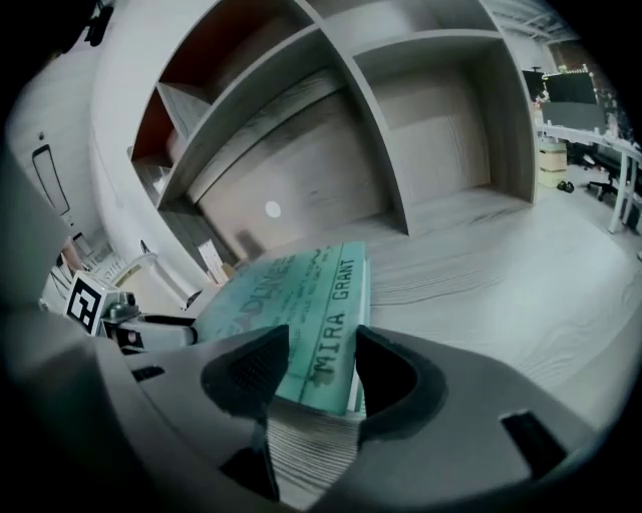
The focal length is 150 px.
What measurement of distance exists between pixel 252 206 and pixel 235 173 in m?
0.105

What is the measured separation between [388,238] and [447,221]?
10.4 centimetres

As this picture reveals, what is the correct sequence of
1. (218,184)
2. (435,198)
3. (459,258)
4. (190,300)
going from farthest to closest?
(190,300) → (218,184) → (435,198) → (459,258)

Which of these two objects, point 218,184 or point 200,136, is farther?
point 218,184

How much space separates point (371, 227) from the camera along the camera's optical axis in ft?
0.987

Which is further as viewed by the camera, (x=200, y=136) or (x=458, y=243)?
(x=200, y=136)

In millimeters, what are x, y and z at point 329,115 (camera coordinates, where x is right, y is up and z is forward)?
(17, 276, 237)

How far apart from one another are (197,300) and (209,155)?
47.0 cm

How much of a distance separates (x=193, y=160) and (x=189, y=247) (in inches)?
11.37

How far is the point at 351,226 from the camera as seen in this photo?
0.347 meters

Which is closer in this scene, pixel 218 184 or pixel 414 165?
pixel 414 165

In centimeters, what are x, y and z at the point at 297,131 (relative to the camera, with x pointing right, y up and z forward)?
(-5.0, 26.2, 26.7)

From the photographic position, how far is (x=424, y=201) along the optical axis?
281 mm

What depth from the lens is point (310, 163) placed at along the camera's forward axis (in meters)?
0.306

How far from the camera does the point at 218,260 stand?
395mm

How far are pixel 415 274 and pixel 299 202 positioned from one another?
1.014ft

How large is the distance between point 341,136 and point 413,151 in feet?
0.487

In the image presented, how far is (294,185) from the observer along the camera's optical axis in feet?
1.133

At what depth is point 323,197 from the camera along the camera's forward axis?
0.349m

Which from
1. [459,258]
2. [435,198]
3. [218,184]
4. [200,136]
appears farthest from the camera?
[218,184]

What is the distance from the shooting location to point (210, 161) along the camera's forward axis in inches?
12.72

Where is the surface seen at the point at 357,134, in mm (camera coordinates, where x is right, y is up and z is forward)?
(73, 239, 250)

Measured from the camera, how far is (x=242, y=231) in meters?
0.477
